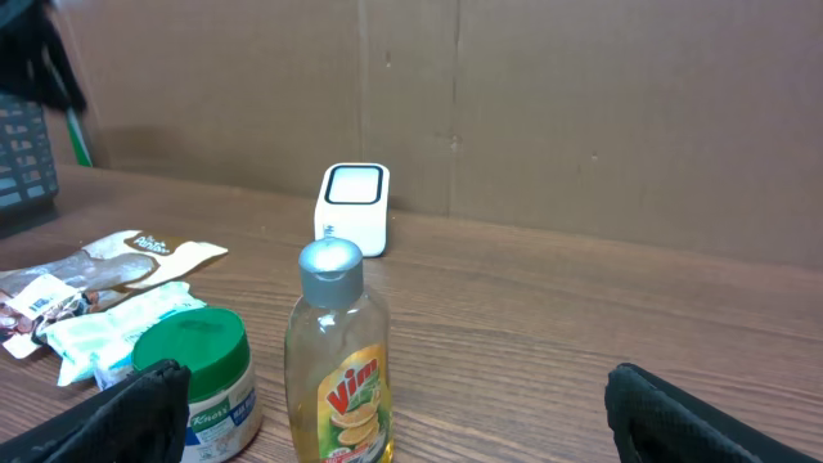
The Euclidean distance from the gripper fingertips to the bottle at pixel [338, 360] is 12 cm.
The fingertips would draw even with the scanner at pixel [354, 206] after a forward move of 41 cm.
The scanner at pixel [354, 206] lies to the gripper's left.
